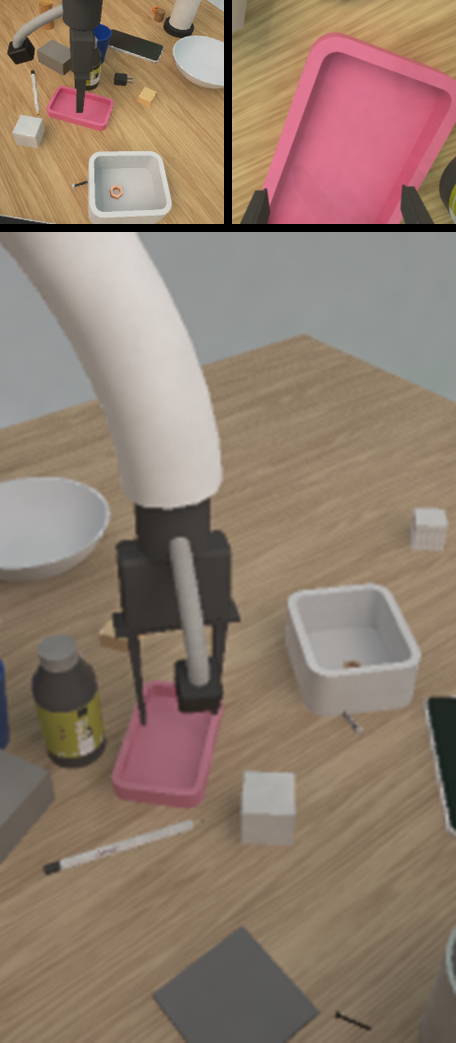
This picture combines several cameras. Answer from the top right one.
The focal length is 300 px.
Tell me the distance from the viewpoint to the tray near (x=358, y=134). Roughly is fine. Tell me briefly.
0.16 m.
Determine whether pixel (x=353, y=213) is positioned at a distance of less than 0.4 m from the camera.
yes
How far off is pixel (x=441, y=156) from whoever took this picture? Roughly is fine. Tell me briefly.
Around 0.17 m.
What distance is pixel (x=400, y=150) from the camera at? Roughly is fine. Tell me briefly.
About 0.17 m from the camera.
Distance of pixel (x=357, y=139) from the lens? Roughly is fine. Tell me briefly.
Close to 0.16 m.
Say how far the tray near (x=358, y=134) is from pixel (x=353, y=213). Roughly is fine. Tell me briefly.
Close to 0.05 m.
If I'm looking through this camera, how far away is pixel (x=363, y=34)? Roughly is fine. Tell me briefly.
Roughly 0.15 m from the viewpoint.
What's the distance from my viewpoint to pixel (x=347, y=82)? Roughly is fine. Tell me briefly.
It's about 0.15 m away.
